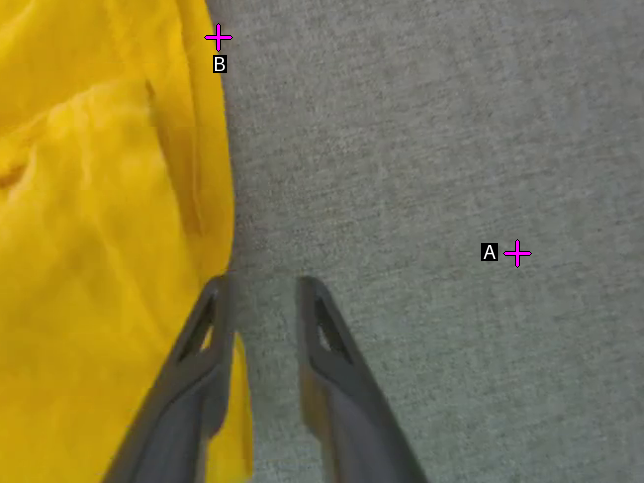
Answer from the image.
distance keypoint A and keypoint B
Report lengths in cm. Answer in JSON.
{"value_cm": 9.1}
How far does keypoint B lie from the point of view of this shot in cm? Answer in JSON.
{"value_cm": 11.9}
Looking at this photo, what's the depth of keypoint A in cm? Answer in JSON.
{"value_cm": 12.3}
